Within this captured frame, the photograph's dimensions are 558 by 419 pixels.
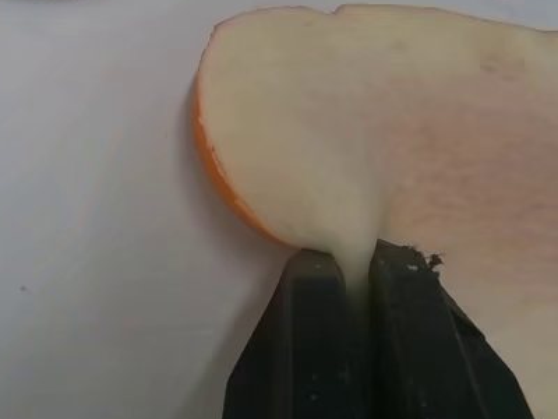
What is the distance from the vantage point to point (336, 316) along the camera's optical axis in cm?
7.2

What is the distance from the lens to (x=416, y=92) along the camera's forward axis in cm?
11.7

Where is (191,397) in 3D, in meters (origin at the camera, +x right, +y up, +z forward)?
(-0.014, -0.031, 0.091)

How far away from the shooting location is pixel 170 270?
9.9 centimetres

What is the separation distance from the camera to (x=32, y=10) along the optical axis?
13.0 cm

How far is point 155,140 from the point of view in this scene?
11.2 cm

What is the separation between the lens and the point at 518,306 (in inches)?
3.93

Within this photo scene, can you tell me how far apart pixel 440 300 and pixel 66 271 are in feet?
0.211

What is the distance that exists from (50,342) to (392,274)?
5.8 centimetres

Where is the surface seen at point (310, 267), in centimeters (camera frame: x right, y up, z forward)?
(0.5, -0.9, 8.7)

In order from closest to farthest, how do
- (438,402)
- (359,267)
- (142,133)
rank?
1. (438,402)
2. (359,267)
3. (142,133)

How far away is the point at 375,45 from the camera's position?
12.1 centimetres

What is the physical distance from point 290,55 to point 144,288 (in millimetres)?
55

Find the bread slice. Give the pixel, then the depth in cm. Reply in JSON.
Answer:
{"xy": [512, 221], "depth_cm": 10.8}

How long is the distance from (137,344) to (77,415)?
0.014 m

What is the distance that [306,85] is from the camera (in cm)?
11.1

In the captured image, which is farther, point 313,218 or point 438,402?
point 313,218
